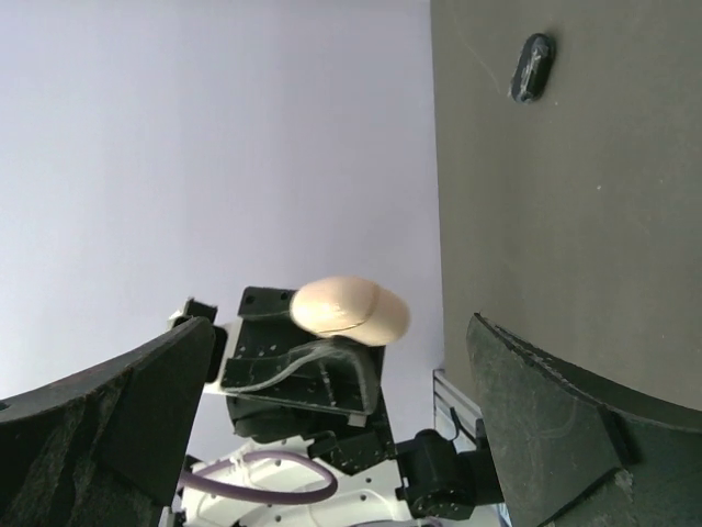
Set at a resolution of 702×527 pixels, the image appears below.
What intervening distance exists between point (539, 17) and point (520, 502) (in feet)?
1.59

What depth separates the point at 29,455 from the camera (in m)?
0.06

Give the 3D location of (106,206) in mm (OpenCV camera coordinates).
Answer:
(-422, -104, 737)

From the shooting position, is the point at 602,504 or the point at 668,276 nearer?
the point at 602,504

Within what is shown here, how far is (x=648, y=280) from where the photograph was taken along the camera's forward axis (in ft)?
1.06

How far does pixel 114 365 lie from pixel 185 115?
2.469 feet

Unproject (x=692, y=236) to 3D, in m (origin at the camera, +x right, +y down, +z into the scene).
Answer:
(0.229, -0.020, 0.285)

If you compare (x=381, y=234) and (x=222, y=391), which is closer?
(x=222, y=391)

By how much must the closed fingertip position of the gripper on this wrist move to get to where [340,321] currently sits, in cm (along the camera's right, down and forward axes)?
(-0.1, 0.3, 3.6)

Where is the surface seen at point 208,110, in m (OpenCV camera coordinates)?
(-0.251, -0.277, 0.756)

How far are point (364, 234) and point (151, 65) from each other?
475 mm

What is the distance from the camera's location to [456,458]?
509 mm

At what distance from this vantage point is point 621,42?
1.100ft

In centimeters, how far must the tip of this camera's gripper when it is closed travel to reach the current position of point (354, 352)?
5.5

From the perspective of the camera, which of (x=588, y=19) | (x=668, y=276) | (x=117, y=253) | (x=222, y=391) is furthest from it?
(x=117, y=253)

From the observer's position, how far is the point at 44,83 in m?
0.71

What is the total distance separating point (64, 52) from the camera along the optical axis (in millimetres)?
717

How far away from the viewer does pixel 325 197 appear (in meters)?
0.79

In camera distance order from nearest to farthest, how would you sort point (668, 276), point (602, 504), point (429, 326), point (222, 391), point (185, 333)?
point (602, 504), point (185, 333), point (222, 391), point (668, 276), point (429, 326)

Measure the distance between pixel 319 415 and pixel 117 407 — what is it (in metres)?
0.30

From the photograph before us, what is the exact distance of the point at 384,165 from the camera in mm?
805

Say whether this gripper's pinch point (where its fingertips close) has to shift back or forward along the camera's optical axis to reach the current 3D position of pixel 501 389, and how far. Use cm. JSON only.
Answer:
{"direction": "back", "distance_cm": 3.1}

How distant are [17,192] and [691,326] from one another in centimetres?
91.7

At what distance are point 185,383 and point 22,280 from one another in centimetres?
78.8

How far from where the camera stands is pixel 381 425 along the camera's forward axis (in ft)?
1.25

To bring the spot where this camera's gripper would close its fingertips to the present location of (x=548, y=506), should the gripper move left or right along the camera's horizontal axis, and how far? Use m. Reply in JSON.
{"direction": "right", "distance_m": 0.046}

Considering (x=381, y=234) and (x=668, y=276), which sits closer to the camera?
(x=668, y=276)
